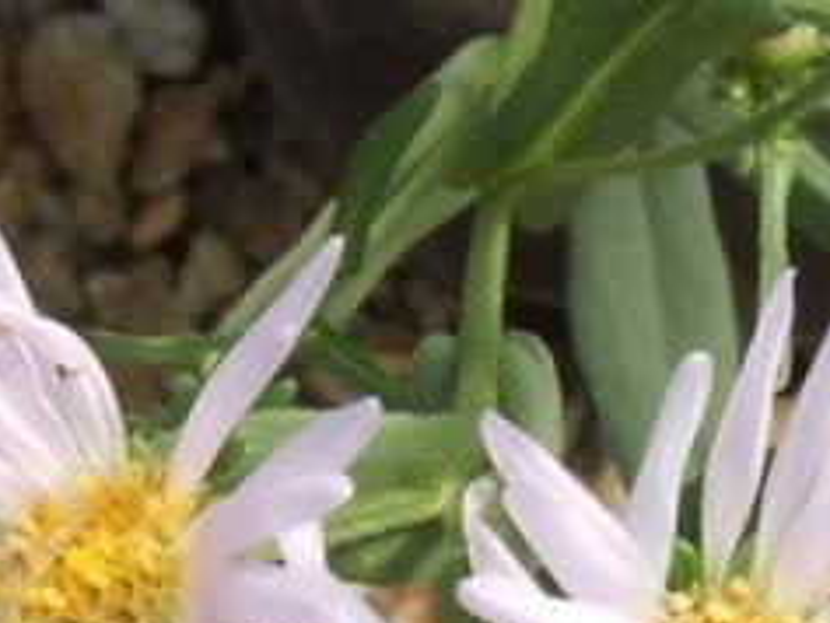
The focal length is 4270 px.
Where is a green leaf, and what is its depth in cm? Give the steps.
Position in the image: (646, 295)
Endpoints: (628, 474), (660, 173)
Apparent span = √((660 − 628)² + (474 − 173)²) = 303 px
True span ≈ 1.8 cm
Distance from the camera = focal length × true span / apparent span = 4270 × 1.8 / 303 = 25.4 cm
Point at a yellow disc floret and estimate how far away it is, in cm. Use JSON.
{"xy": [78, 575], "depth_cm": 18.9}
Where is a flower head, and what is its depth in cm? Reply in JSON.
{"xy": [78, 575], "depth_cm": 18.9}
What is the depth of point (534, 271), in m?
0.27
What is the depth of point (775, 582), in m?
0.18
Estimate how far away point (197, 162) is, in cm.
29.3
